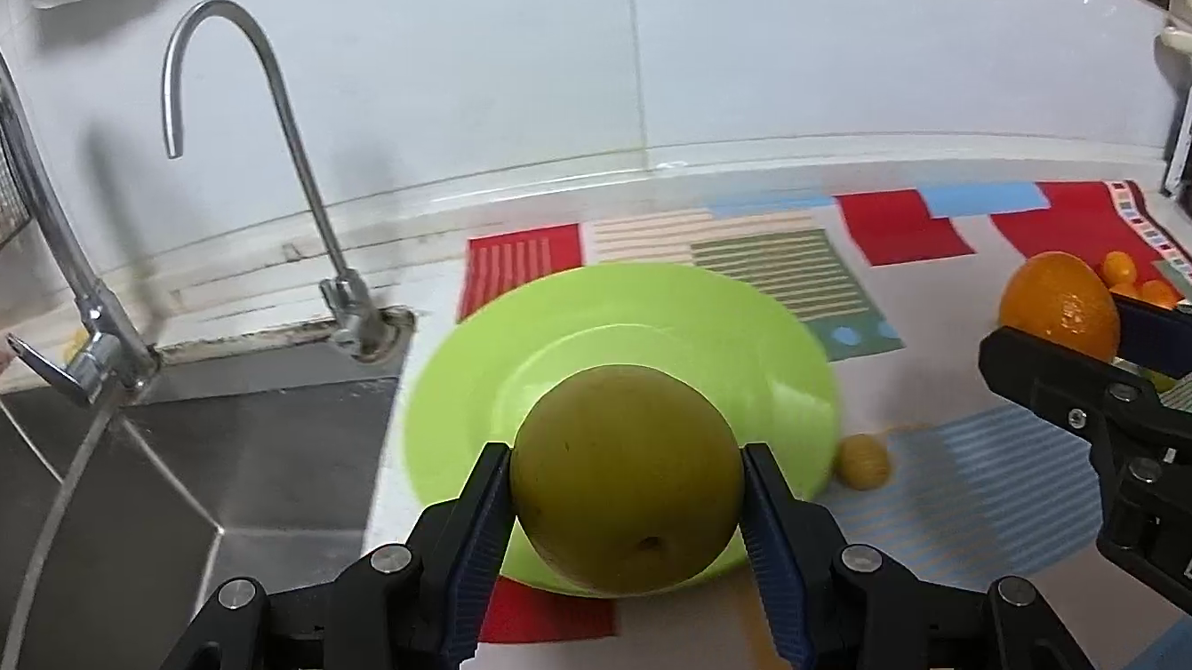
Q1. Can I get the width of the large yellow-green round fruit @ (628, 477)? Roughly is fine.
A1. It measures about 5 cm.

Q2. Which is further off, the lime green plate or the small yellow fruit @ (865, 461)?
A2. That would be the lime green plate.

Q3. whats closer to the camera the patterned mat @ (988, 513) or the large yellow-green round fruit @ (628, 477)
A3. The large yellow-green round fruit is the nearer one.

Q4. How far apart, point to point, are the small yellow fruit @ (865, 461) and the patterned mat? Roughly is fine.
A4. They're about 7 cm apart.

